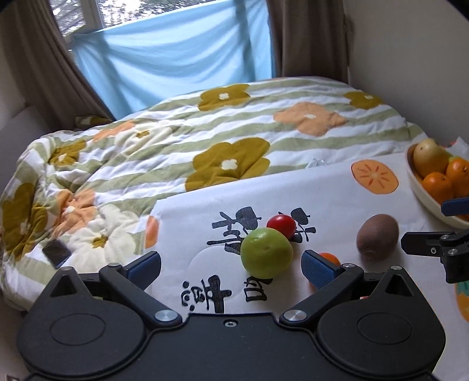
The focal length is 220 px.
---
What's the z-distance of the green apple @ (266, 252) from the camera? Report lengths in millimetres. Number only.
196
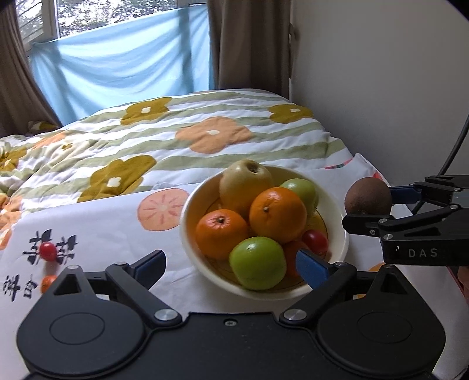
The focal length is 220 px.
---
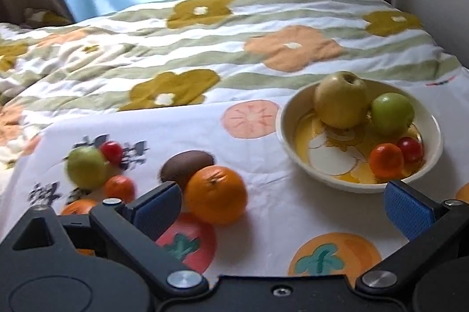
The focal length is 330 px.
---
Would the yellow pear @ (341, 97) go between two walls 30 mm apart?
no
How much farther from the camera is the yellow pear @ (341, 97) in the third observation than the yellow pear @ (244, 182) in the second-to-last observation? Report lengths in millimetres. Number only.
138
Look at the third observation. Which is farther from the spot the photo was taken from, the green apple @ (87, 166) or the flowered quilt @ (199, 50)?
flowered quilt
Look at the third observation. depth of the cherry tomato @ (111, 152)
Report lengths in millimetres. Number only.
371
